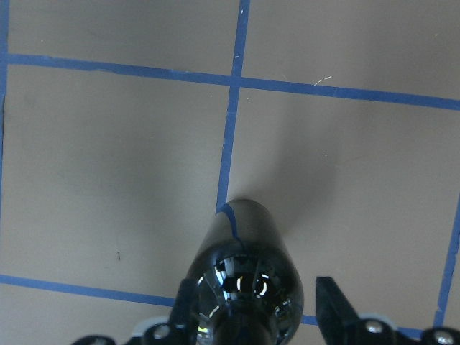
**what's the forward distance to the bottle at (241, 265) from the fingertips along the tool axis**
3.0cm

